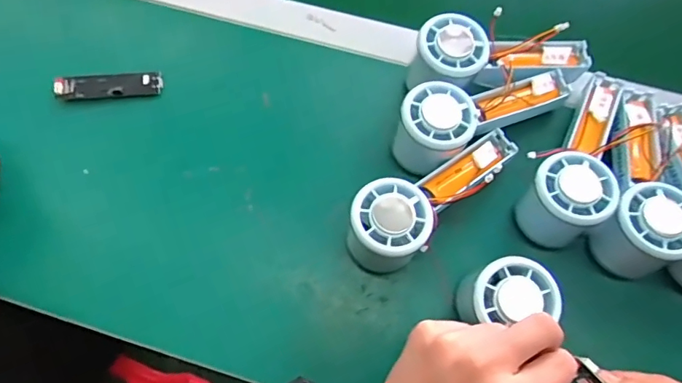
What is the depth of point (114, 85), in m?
0.443
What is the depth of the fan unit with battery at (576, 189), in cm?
38.7
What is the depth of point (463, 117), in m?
0.381
